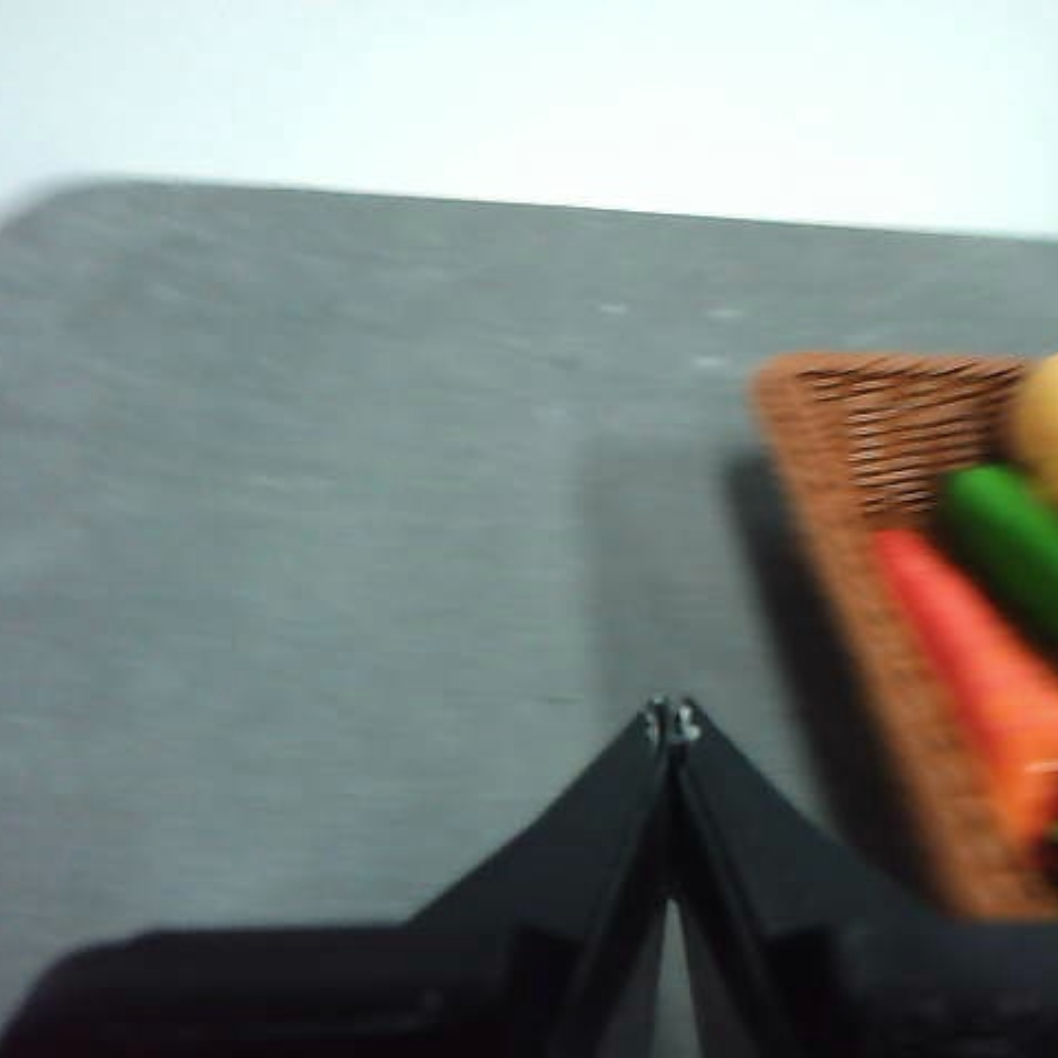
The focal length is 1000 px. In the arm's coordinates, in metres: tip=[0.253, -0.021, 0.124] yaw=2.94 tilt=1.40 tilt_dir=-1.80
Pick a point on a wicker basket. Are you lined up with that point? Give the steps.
Wicker basket: pixel (876, 640)
Spot straight below the gripper: below the picture
Offset right in the picture ≈ 0.057 m
Offset up in the picture ≈ 0.093 m
Picture right, in the arm's axes = (cos(yaw), sin(yaw)) = (cos(2.94), sin(2.94)) = (-0.980, 0.200)
Picture up, in the arm's axes = (-sin(yaw), cos(yaw)) = (-0.200, -0.980)
Move = offset right × picture right + offset up × picture up = 0.057 × (-0.980, 0.200) + 0.093 × (-0.200, -0.980) = (-0.074, -0.080) m
Goal = tip + move = (0.253, -0.021) + (-0.074, -0.080) = (0.179, -0.101) m
Length of the move = √((-0.074)² + (-0.080)²) = 0.109 m
Lined up (within 0.02 m)? 0.109 ≥ 0.02, so no
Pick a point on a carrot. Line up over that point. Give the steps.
Carrot: pixel (988, 671)
Spot straight below the gripper: below the picture
Offset right in the picture ≈ 0.093 m
Offset up in the picture ≈ 0.107 m
Picture right, in the arm's axes = (cos(yaw), sin(yaw)) = (cos(2.94), sin(2.94)) = (-0.980, 0.200)
Picture up, in the arm's axes = (-sin(yaw), cos(yaw)) = (-0.200, -0.980)
Move = offset right × picture right + offset up × picture up = 0.093 × (-0.980, 0.200) + 0.107 × (-0.200, -0.980) = (-0.113, -0.086) m
Goal = tip + move = (0.253, -0.021) + (-0.113, -0.086) = (0.140, -0.107) m
Length of the move = √((-0.113)² + (-0.086)²) = 0.142 m
Lined up already (within 0.02 m)? 0.142 ≥ 0.02, so no
